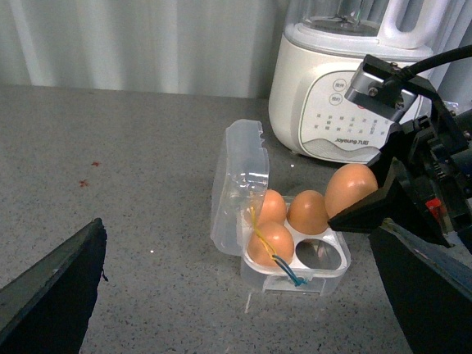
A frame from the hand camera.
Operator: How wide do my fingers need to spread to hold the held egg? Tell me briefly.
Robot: Just about 4.7 centimetres.
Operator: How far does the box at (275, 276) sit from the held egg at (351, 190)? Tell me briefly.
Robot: ~9.9 centimetres
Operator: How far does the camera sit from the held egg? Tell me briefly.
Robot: Looks like 26.3 centimetres.
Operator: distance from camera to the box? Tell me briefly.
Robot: Approximately 28.7 centimetres.
